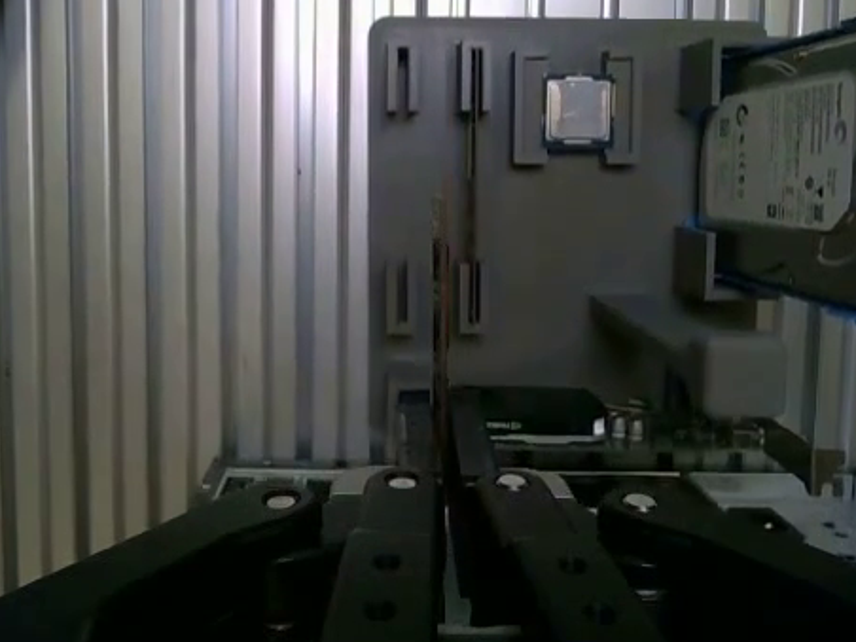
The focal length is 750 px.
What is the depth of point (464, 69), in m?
0.36
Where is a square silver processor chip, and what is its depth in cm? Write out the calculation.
Position in the image: (576, 103)
Endpoints: (576, 144), (579, 76)
Apparent size = sqrt((579 - 576)^2 + (144 - 76)^2) = 68 px
Actual size: about 3.4 cm
Distance from the camera = focal length * actual size / apparent size = 750 * 3.4 / 68 = 37.5 cm
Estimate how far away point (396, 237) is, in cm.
38.6
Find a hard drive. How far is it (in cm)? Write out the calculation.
Position in the image: (828, 173)
Endpoints: (822, 302), (841, 34)
Apparent size = sqrt((841 - 822)^2 + (302 - 34)^2) = 269 px
Actual size: about 10.2 cm
Distance from the camera = focal length * actual size / apparent size = 750 * 10.2 / 269 = 28.4 cm
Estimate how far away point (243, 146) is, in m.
0.39
